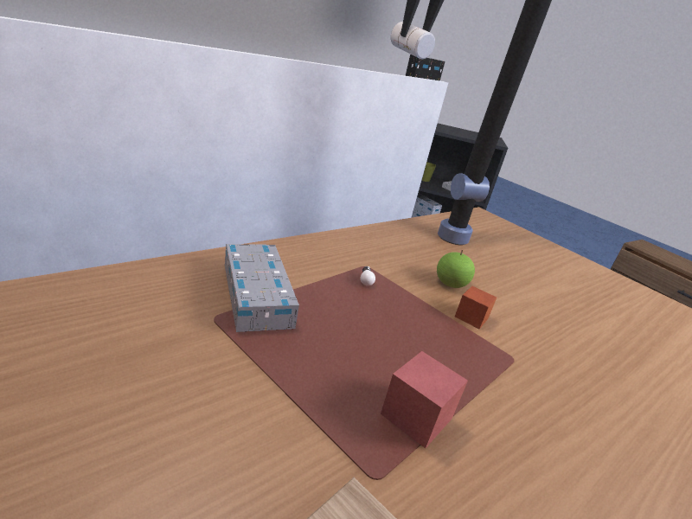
How far from the camera would you say the can at (413, 41) is? Roughly is fine.

The can at (413, 41) appears at a camera distance of 114 cm.

What is the Euclidean distance between the bulb at (368, 277) and the can at (413, 41)? Roughly is fine.

A straight line from the bulb at (368, 277) to the can at (413, 41) would be 76 cm long.

What is the distance between the cube at (475, 307) and the box at (259, 288), measured point to point? Roughly is fine.

The distance from the cube at (475, 307) to the box at (259, 288) is 32 cm.

From the camera, how far is the cube at (475, 307)? Roughly is fine.

From the viewpoint of this photo, the cube at (475, 307) is 66 cm away.

Distance of the box at (259, 288) from the lens? Roughly is fine.

The camera sees the box at (259, 288) at a depth of 57 cm.

